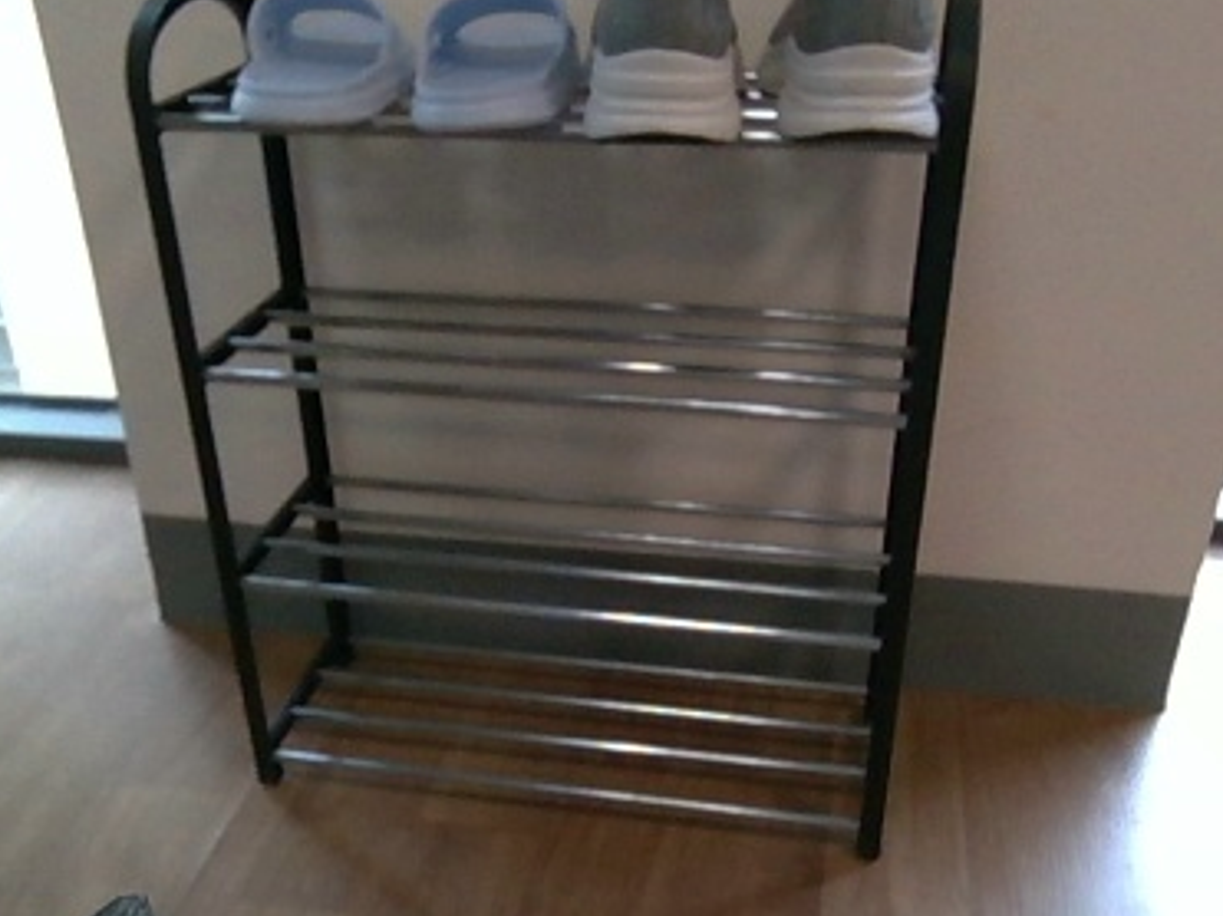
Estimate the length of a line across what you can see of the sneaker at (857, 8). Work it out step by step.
Actual size ≈ 8.0 cm
Edge pixels: (789, 8), (931, 8)
Apparent size = 931 - 789 = 142 px
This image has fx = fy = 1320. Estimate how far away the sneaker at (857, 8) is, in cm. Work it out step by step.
Distance = focal length · actual size / apparent size = 1320 · 8.0 / 142 = 74.4 cm
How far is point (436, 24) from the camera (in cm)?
80.2
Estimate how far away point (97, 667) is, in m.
1.240
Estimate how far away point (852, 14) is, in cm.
72.5
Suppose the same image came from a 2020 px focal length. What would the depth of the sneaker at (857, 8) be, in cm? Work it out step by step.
Distance = focal length · actual size / apparent size = 2020 · 8.0 / 142 = 113.8 cm
